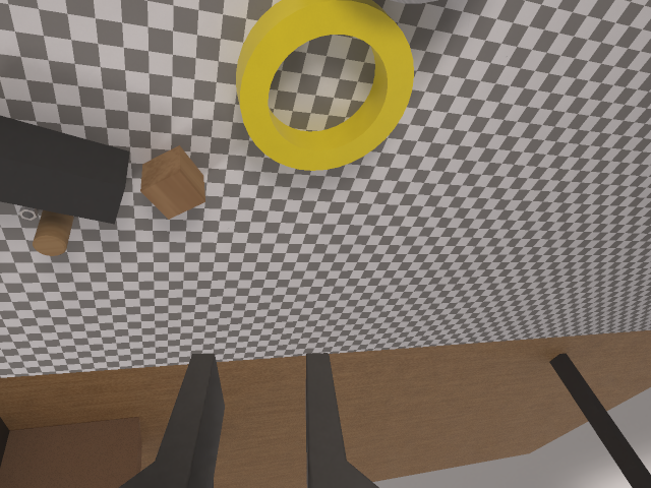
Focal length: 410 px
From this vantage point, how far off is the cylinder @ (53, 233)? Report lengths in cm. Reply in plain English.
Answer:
The cylinder @ (53, 233) is at a depth of 26.9 cm.
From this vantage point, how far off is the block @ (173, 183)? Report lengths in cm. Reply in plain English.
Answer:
The block @ (173, 183) is at a depth of 26.4 cm.
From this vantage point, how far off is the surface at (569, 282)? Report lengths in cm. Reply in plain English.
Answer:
The surface at (569, 282) is at a depth of 57.5 cm.
